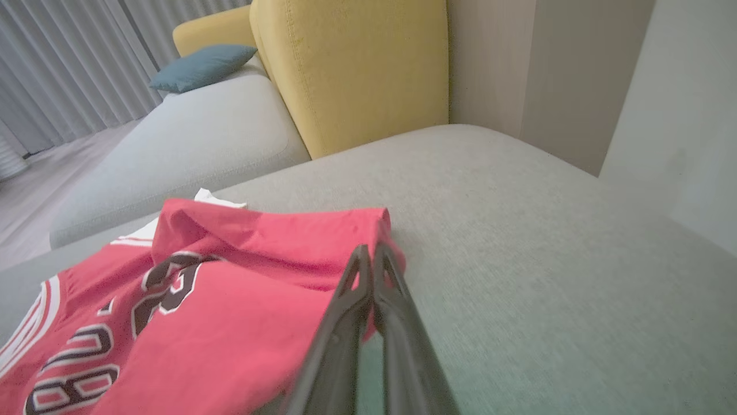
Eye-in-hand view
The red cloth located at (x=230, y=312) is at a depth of 17.4 centimeters.
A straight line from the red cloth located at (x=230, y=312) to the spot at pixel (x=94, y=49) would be 398.3 centimeters long.
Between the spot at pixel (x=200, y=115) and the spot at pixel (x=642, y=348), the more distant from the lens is the spot at pixel (x=200, y=115).
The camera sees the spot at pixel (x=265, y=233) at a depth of 25.3 centimeters.
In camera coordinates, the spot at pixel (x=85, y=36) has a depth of 252.4 centimeters.
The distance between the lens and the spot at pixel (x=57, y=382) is 17.5 centimeters.
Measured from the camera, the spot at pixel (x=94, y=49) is 260.3 centimeters away.
